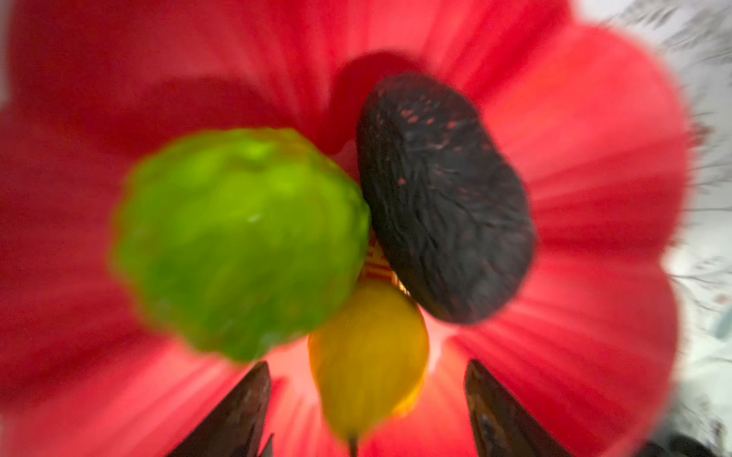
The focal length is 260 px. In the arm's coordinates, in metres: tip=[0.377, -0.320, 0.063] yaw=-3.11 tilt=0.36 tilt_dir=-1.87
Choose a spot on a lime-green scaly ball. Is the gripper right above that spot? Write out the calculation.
Lime-green scaly ball: at (242, 221)
Spot straight below the gripper: (364, 377)
Gap right in the picture ≈ -0.029 m
Gap up in the picture ≈ 0.057 m
Picture right, in the arm's axes = (cos(yaw), sin(yaw)) = (cos(-3.11), sin(-3.11)) = (-1.000, -0.032)
Picture up, in the arm's axes = (-sin(yaw), cos(yaw)) = (0.032, -1.000)
Move = gap right × picture right + gap up × picture up = -0.029 × (-1.000, -0.032) + 0.057 × (0.032, -1.000) = (0.031, -0.056) m
New position = tip + move = (0.377, -0.320) + (0.031, -0.056) = (0.408, -0.376) m
Distance to move = √(0.031² + (-0.056)²) = 0.064 m
Lined up (within 0.02 m)? 0.064 ≥ 0.02, so no
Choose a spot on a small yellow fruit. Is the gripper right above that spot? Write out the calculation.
Small yellow fruit: at (370, 348)
Spot straight below the gripper: (364, 377)
Gap right in the picture ≈ 0.001 m
Gap up in the picture ≈ 0.014 m
Picture right, in the arm's axes = (cos(yaw), sin(yaw)) = (cos(-3.11), sin(-3.11)) = (-1.000, -0.032)
Picture up, in the arm's axes = (-sin(yaw), cos(yaw)) = (0.032, -1.000)
Move = gap right × picture right + gap up × picture up = 0.001 × (-1.000, -0.032) + 0.014 × (0.032, -1.000) = (-0.001, -0.014) m
New position = tip + move = (0.377, -0.320) + (-0.001, -0.014) = (0.376, -0.334) m
Distance to move = √((-0.001)² + (-0.014)²) = 0.014 m
Lined up (within 0.02 m)? 0.014 < 0.02, so yes
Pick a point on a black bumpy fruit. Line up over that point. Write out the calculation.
Black bumpy fruit: at (443, 189)
Spot straight below the gripper: (364, 377)
Gap right in the picture ≈ 0.023 m
Gap up in the picture ≈ 0.063 m
Picture right, in the arm's axes = (cos(yaw), sin(yaw)) = (cos(-3.11), sin(-3.11)) = (-1.000, -0.032)
Picture up, in the arm's axes = (-sin(yaw), cos(yaw)) = (0.032, -1.000)
Move = gap right × picture right + gap up × picture up = 0.023 × (-1.000, -0.032) + 0.063 × (0.032, -1.000) = (-0.021, -0.064) m
New position = tip + move = (0.377, -0.320) + (-0.021, -0.064) = (0.356, -0.384) m
Distance to move = √((-0.021)² + (-0.064)²) = 0.067 m
Lined up already (within 0.02 m)? 0.067 ≥ 0.02, so no
